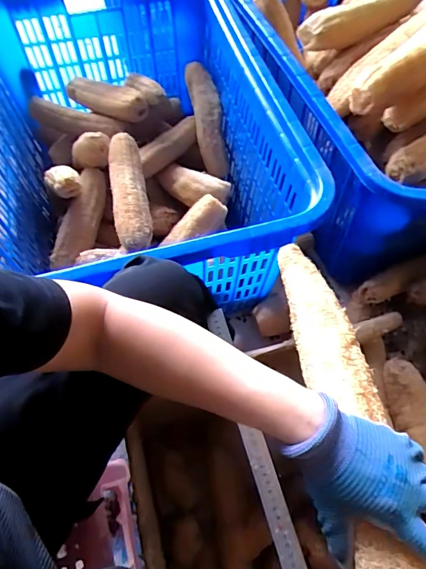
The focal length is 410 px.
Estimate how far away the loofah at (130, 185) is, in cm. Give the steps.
Edge pixels: (116, 133), (137, 251)
Actual size ≈ 24.1 cm
Apparent size = √((137 − 116)² + (251 − 133)²) = 120 px
Depth = focal length × actual size ÷ apparent size = 410 × 24.1 ÷ 120 = 82.3 cm
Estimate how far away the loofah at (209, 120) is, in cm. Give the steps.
Edge pixels: (196, 61), (220, 178)
Actual size ≈ 28.7 cm
Apparent size = √((220 − 196)² + (178 − 61)²) = 119 px
Depth = focal length × actual size ÷ apparent size = 410 × 28.7 ÷ 119 = 98.9 cm
